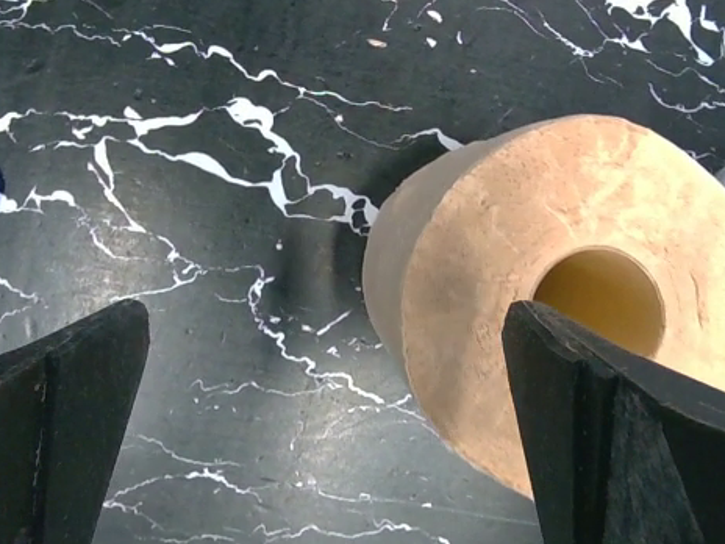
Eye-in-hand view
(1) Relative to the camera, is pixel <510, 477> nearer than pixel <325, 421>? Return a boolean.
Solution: true
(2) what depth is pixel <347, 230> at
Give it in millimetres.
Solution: 269 millimetres
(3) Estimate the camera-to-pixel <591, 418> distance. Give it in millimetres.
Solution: 100 millimetres
